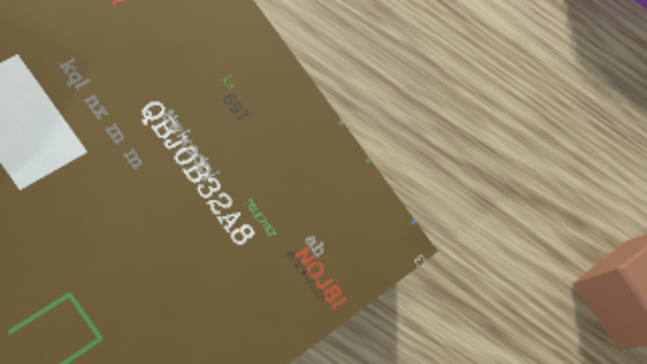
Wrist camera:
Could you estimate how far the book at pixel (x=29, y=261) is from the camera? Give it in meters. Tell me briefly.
The book at pixel (x=29, y=261) sits 0.188 m from the camera.
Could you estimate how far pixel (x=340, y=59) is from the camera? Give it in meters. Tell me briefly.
Pixel (x=340, y=59) sits 0.263 m from the camera.
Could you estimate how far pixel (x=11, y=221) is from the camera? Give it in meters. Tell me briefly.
Pixel (x=11, y=221) sits 0.190 m from the camera.
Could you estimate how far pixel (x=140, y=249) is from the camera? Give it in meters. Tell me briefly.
Pixel (x=140, y=249) sits 0.195 m from the camera.
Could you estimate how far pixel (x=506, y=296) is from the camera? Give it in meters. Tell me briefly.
Pixel (x=506, y=296) sits 0.250 m from the camera.
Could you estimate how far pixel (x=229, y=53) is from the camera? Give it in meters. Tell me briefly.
Pixel (x=229, y=53) sits 0.219 m from the camera.
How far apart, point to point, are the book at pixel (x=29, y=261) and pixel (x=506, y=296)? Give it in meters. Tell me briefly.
The vector from the book at pixel (x=29, y=261) to pixel (x=506, y=296) has a length of 0.152 m.
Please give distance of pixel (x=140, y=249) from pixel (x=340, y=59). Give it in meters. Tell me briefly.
Measured point to point, pixel (x=140, y=249) and pixel (x=340, y=59) are 0.106 m apart.
